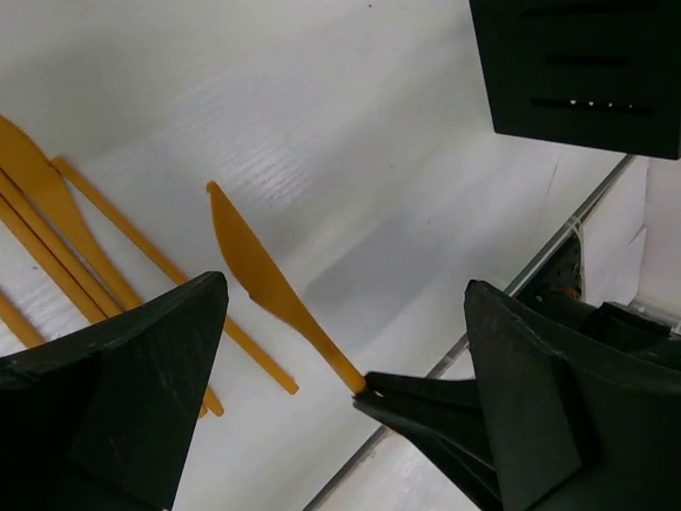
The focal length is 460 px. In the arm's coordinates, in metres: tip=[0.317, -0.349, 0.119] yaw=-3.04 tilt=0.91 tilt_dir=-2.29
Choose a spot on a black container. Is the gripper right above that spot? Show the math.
Black container: pixel (608, 44)
Going straight down, the gripper lands at: (204, 219)
Gap right in the picture ≈ 0.202 m
Gap up in the picture ≈ 0.084 m
Picture right, in the arm's axes = (cos(yaw), sin(yaw)) = (cos(-3.04), sin(-3.04)) = (-0.995, -0.101)
Picture up, in the arm's axes = (-sin(yaw), cos(yaw)) = (0.101, -0.995)
Move = gap right × picture right + gap up × picture up = 0.202 × (-0.995, -0.101) + 0.084 × (0.101, -0.995) = (-0.193, -0.104) m
Goal = tip + move = (0.317, -0.349) + (-0.193, -0.104) = (0.124, -0.453) m
Distance to move = √((-0.193)² + (-0.104)²) = 0.219 m
Lined up (within 0.02 m)? 0.219 ≥ 0.02, so no
